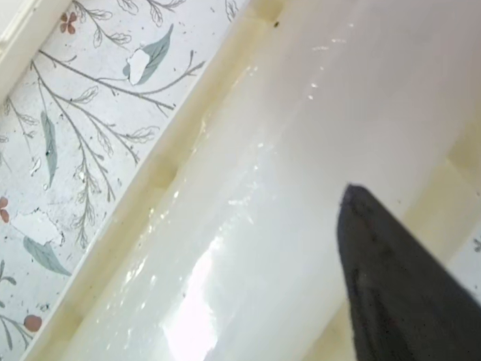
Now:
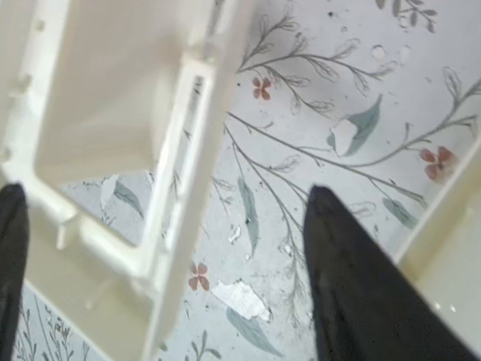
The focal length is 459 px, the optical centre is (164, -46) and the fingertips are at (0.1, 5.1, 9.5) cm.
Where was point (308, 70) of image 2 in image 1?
[111, 3]
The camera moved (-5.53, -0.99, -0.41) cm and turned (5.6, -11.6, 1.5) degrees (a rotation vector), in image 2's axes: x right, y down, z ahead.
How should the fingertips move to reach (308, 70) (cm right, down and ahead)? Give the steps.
Same point in image 1: (111, 3)
Lens distortion: small
With the camera's turn undone = (111, 3) rotated by (-5.6, 11.6, -1.5) degrees = (206, 49)
Parallax in x = 206 − 308 = -102 px
Pixels from centre = 206 − 164 = 42 px
Depth = (focal length × move right − pixels from centre × move ahead) / parallax = (459 × (-5.53) − 42 × (-0.41)) / (-102) = (-2538.27 − (-17.22)) / (-102) = -2521.05 / (-102) = 24.7 cm
Right of the camera ≈ 7.8 cm
Down from the camera ≈ 5.8 cm
From the fingertips = (right, down, depth) − fingertips = (7.8, 5.8, 24.7) − (0.1, 5.1, 9.5) = (7.7, 0.7, 15.2) cm
Would closing now pinch that exact spot? no
